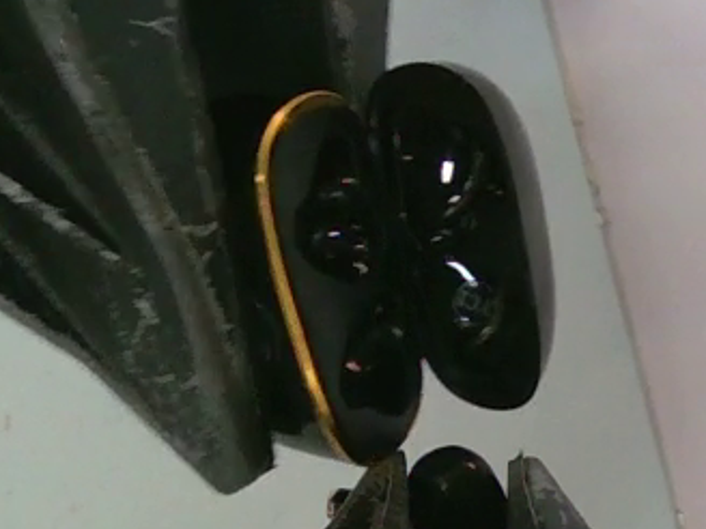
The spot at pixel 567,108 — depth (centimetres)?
Around 70.4 cm.
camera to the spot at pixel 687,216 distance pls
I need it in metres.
Around 0.679 m.
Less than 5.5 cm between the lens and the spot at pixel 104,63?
No.
